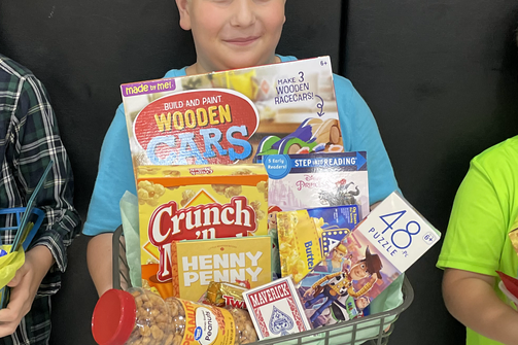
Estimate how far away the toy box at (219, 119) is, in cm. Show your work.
Edges: (128, 133), (337, 105)
Actual size ≈ 36.7 cm
Size in pixels = sqrt((337 - 128)^2 + (133 - 105)^2) = 211 px
Focal length ≈ 700 px
Depth = focal length * actual size / size in pixels = 700 * 36.7 / 211 = 121.8 cm
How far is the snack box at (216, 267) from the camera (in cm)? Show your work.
Edges: (172, 272), (270, 265)
Actual size ≈ 16.1 cm
Size in pixels = sqrt((270 - 172)^2 + (272 - 265)^2) = 98 px
Depth = focal length * actual size / size in pixels = 700 * 16.1 / 98 = 115.0 cm
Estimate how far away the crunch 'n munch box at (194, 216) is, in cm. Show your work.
Edges: (139, 227), (267, 227)
Actual size ≈ 21.6 cm
Size in pixels = 267 - 139 = 128 px
Depth = focal length * actual size / size in pixels = 700 * 21.6 / 128 = 118.1 cm
